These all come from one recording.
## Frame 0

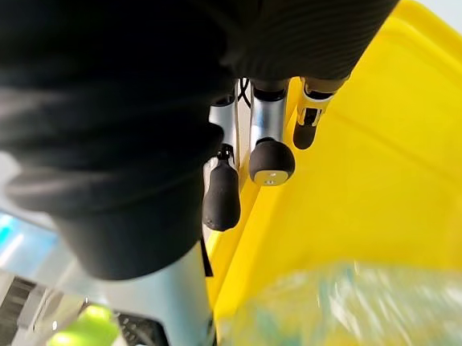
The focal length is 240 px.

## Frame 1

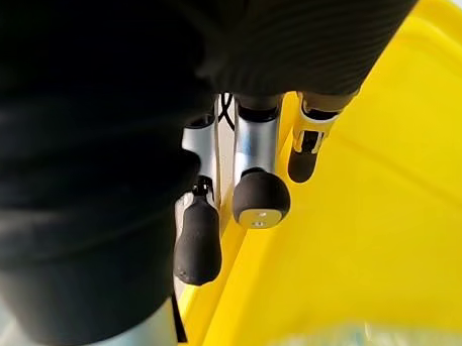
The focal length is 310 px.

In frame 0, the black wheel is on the right.
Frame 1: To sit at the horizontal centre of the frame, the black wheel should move left.
